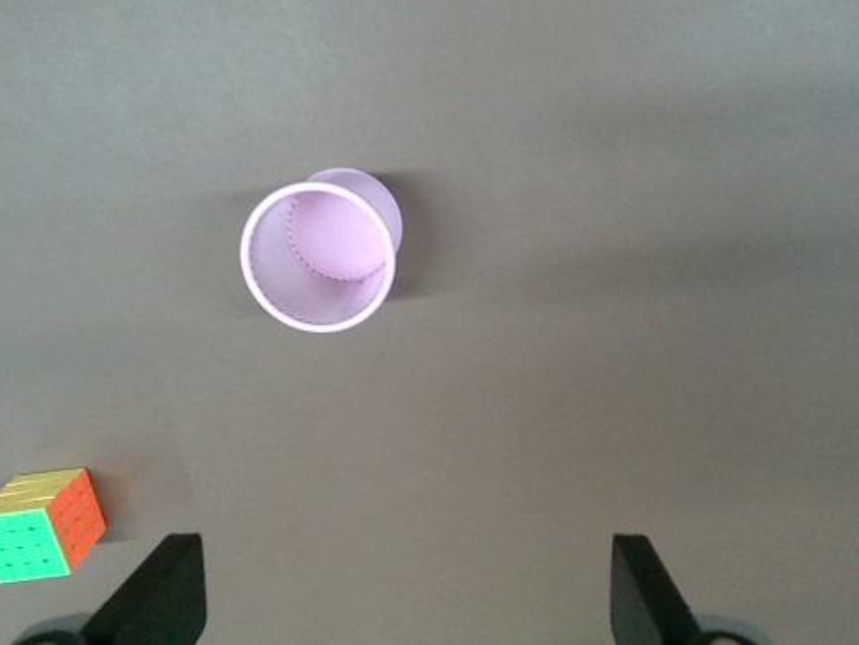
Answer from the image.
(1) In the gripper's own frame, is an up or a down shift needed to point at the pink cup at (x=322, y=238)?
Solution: up
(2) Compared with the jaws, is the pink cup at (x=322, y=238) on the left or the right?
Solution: left
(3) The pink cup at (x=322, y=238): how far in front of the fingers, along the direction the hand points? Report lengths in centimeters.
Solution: 33.8
